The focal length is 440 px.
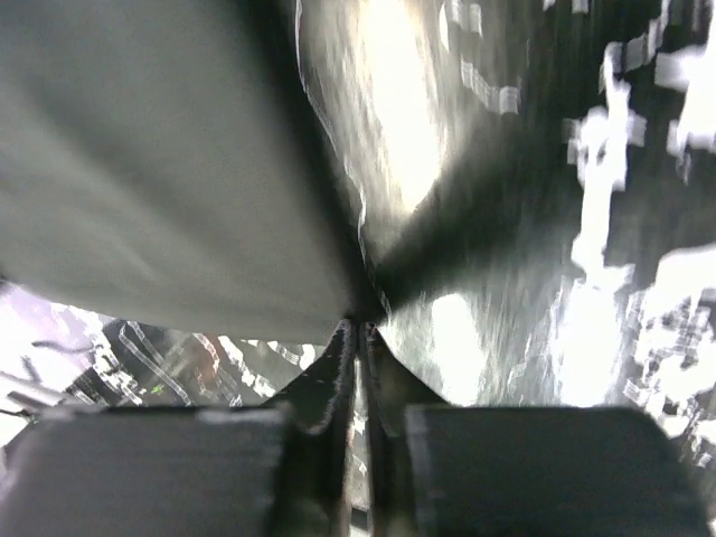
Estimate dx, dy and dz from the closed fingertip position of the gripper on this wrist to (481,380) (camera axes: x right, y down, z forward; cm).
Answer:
(4.3, 1.8, 0.3)

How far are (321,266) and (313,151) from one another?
0.042 meters

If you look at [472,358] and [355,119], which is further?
[472,358]

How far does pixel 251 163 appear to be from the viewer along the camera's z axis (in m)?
0.129

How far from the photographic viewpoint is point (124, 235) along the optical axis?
0.187m

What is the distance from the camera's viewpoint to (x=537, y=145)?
9.4 cm

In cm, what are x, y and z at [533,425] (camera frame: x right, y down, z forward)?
(1.3, 1.2, 3.3)

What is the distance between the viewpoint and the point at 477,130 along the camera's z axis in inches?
3.84

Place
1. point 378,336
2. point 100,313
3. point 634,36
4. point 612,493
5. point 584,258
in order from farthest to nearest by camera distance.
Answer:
point 100,313 > point 378,336 > point 584,258 > point 634,36 > point 612,493

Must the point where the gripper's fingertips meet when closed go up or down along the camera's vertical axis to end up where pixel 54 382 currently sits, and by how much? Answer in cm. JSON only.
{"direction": "down", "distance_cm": 9.2}

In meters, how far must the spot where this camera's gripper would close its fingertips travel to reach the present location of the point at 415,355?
0.025

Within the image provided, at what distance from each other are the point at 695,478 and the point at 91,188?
0.787 feet

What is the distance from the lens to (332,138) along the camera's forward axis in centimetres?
11.5

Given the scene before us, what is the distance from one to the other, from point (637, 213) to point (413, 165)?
0.169 feet

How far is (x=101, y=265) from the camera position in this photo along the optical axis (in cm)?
21.3

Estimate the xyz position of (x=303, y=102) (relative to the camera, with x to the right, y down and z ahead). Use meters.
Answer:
(-0.015, -0.043, 0.110)

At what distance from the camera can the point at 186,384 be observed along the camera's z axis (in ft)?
0.920

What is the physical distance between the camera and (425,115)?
10.0cm

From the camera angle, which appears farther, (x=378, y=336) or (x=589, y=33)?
(x=378, y=336)

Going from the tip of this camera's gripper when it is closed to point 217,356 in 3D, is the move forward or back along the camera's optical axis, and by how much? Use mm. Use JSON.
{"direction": "forward", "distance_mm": 83}

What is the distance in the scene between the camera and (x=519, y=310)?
125mm

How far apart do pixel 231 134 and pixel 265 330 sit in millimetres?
89

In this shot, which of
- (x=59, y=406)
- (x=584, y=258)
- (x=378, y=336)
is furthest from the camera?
(x=59, y=406)

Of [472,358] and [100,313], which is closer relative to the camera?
[472,358]

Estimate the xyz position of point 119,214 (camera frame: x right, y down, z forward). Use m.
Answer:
(-0.100, -0.024, 0.178)

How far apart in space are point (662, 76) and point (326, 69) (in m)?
0.069
